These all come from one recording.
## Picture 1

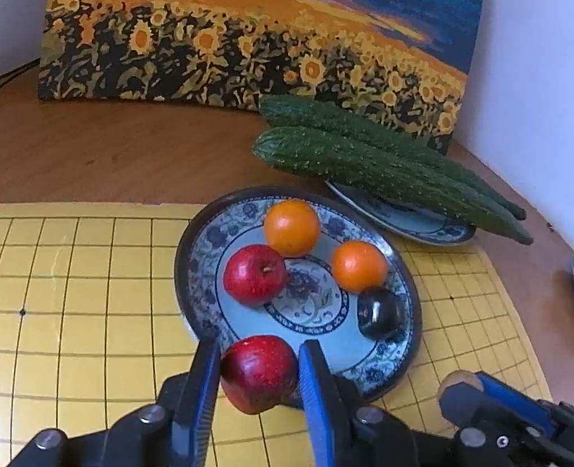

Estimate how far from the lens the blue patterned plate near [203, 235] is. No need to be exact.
19cm
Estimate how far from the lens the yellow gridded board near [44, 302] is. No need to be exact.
14cm
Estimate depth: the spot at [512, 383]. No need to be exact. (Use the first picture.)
21cm
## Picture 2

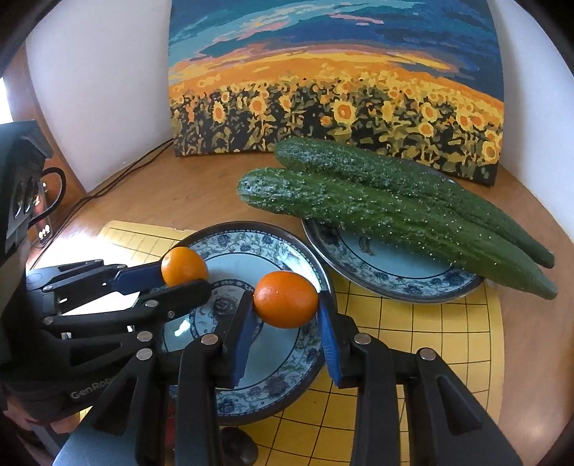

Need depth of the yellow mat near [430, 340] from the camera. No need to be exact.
11cm
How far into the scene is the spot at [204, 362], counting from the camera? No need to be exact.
6cm
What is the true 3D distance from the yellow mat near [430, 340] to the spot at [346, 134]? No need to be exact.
23cm
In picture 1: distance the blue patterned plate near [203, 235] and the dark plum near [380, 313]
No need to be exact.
11cm
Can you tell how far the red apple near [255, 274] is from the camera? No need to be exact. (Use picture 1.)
16cm
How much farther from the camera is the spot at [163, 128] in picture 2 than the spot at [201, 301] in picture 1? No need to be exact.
19cm
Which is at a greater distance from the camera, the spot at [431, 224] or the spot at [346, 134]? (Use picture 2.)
The spot at [346, 134]
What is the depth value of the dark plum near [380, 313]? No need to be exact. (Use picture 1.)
18cm
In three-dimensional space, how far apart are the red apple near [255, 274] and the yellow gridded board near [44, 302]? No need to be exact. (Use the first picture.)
11cm
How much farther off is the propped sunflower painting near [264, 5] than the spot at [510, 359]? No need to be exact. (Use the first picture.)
6cm
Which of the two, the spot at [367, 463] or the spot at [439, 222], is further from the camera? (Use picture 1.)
The spot at [439, 222]
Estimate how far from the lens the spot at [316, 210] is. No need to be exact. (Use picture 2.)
14cm
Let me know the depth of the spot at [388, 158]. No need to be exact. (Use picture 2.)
14cm
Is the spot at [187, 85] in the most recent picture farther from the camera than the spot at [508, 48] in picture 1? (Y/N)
N
